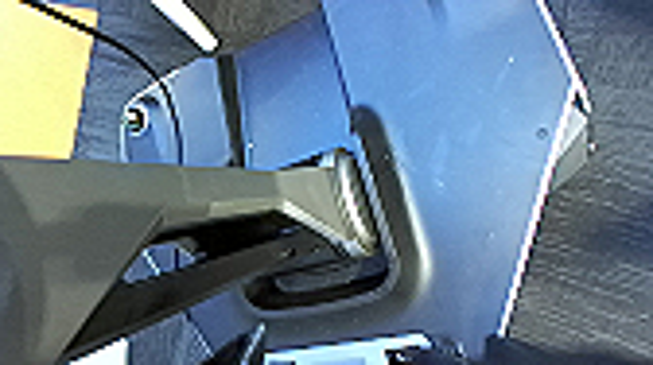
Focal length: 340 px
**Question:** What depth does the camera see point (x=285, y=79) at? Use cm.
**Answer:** Roughly 54.4cm.

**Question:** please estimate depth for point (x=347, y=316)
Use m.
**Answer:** Roughly 0.415m.

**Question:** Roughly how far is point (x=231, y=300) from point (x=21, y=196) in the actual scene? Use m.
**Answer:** Roughly 0.398m.

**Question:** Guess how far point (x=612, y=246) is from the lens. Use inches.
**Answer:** Roughly 21.0in.

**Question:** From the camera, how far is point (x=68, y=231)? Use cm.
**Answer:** Roughly 12.8cm.

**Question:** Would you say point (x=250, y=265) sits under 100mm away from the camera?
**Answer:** No.

